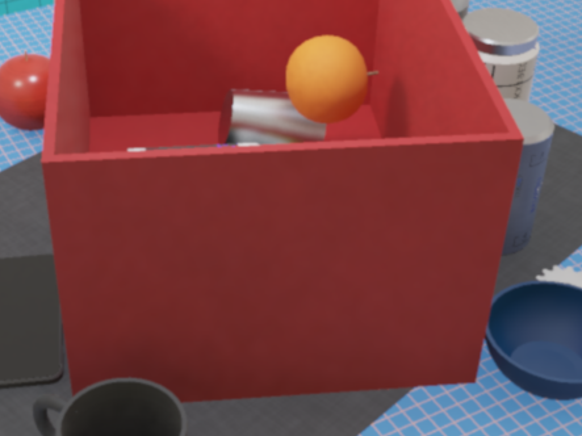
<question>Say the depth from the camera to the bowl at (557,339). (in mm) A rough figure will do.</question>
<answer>863 millimetres.</answer>
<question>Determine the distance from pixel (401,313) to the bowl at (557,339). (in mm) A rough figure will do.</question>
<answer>159 millimetres.</answer>
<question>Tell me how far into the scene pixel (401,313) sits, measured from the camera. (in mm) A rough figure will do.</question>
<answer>776 millimetres.</answer>
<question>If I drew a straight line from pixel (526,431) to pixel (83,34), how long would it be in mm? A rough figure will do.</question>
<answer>552 millimetres.</answer>
